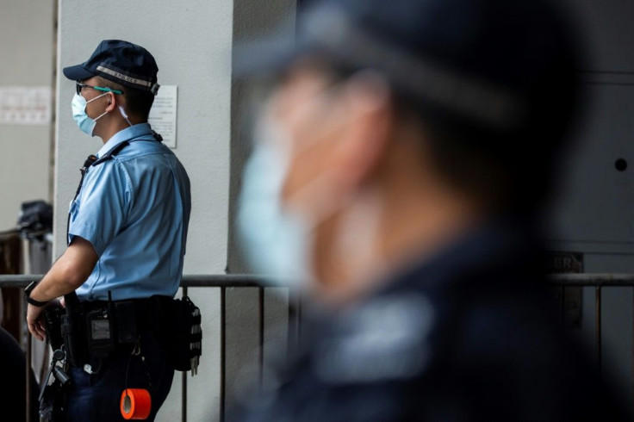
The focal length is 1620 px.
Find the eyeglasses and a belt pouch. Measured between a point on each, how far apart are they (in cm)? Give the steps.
Eyeglasses: pixel (97, 88), depth ~ 464.2 cm
Belt pouch: pixel (73, 338), depth ~ 440.2 cm
Offset across the image ~ 70.1 cm
Depth offset = 464.2 - 440.2 = 24.0 cm
Total distance = sqrt(offset across the image**2 + depth offset**2) = sqrt(70.1**2 + 24.0**2) = 74.1 cm
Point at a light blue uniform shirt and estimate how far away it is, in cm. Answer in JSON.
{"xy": [133, 218], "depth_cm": 444.9}
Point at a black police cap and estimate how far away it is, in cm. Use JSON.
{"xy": [119, 65], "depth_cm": 462.1}
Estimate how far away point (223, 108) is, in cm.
619.7
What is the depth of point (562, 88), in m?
2.485
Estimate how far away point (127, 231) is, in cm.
444.6
